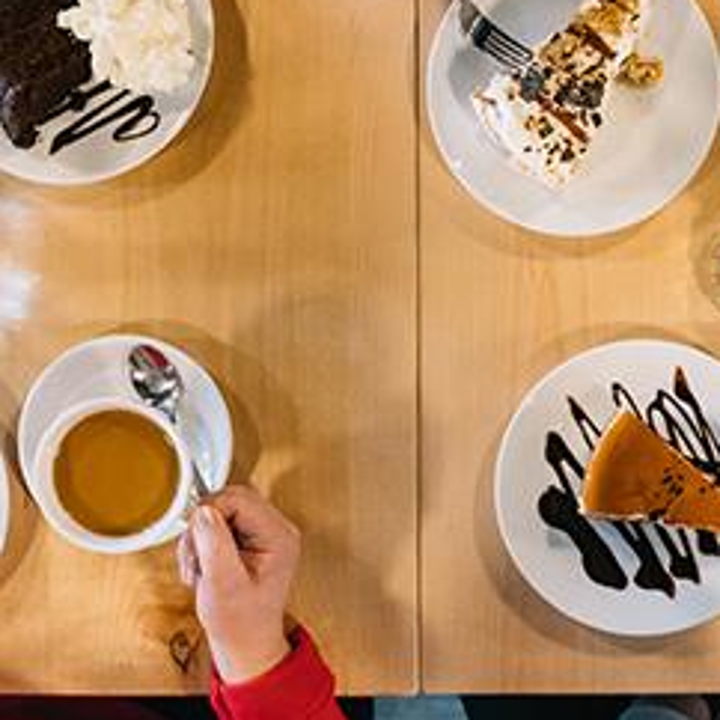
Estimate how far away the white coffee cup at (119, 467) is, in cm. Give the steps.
Edge pixels: (23, 474), (193, 474)
Actual size ≈ 15.8 cm
Apparent size = 193 − 23 = 170 px
Focal length ≈ 1410 px
Distance from the camera = focal length × actual size / apparent size = 1410 × 15.8 / 170 = 131.0 cm
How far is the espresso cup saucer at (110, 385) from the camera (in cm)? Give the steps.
Edge pixels: (123, 332), (123, 554)
Actual size ≈ 21.4 cm
Apparent size = 554 − 332 = 222 px
Distance from the camera = focal length × actual size / apparent size = 1410 × 21.4 / 222 = 135.9 cm
